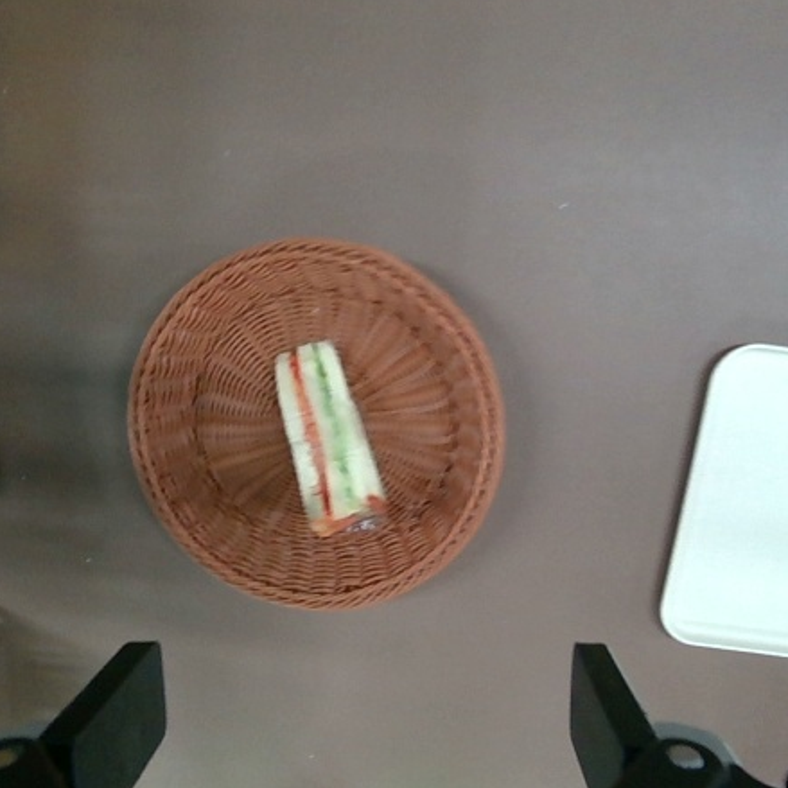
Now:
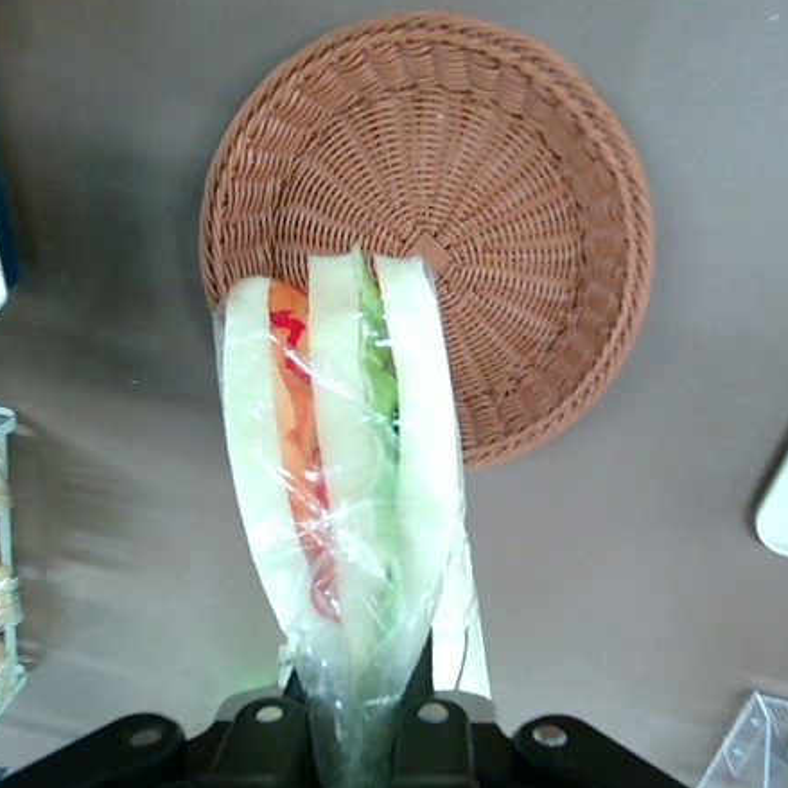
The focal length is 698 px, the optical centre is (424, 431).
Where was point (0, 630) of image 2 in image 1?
out of view
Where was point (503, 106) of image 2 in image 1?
[364, 297]
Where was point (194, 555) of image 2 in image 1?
hidden
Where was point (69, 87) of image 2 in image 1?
[22, 325]
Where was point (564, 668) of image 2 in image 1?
out of view
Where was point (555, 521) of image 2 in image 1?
[481, 641]
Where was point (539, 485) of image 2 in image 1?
[459, 609]
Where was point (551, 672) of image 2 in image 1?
out of view
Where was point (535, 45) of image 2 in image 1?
[373, 252]
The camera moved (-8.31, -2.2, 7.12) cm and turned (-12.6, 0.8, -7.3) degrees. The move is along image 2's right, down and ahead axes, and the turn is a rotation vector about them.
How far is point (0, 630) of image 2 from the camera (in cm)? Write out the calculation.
In image 1: out of view, so can't triangulate
Estimated depth: about 65.0 cm
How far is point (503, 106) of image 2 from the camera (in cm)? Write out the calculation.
In image 1: (364, 297)
Lens distortion: small
Corrected for the turn = (364, 297) rotated by (12.6, -0.8, 7.3) degrees = (379, 120)
Parallax in x = 379 - 503 = -124 px
Pixels from centre = 379 - 424 = -45 px
Depth = (focal length * move right - pixels from centre * move ahead) / parallax = (698 * (-8.31) - (-45) * 7.12) / (-124) = (-5800.38 - (-320.4)) / (-124) = -5479.98 / (-124) = 44.2 cm
